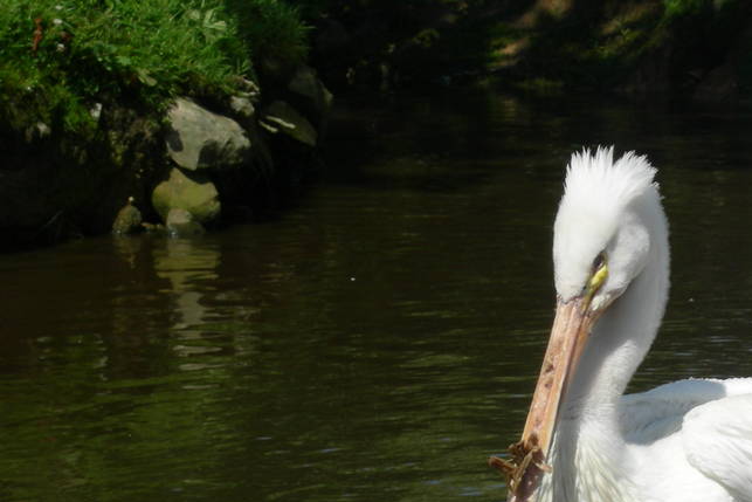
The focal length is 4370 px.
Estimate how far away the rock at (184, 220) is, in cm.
1355.0
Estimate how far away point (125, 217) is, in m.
12.76
